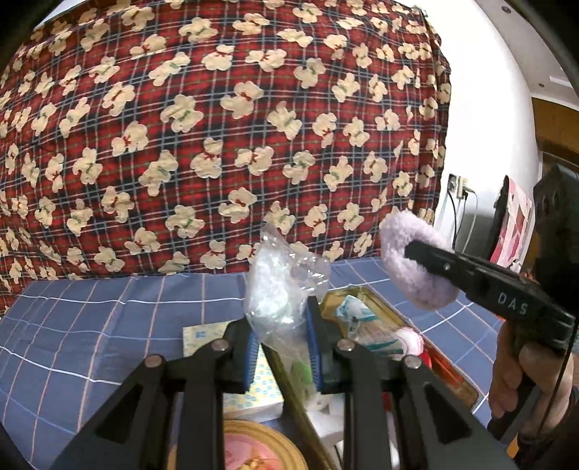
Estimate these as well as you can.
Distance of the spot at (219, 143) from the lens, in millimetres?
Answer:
Roughly 356 mm.
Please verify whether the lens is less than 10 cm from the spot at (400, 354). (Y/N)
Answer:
N.
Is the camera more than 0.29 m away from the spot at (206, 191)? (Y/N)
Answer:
Y.
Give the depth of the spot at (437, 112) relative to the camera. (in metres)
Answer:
That's 0.451 m.
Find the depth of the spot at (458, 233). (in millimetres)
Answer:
Depth: 702 mm.
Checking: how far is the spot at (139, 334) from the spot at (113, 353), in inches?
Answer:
It's about 2.3 in.
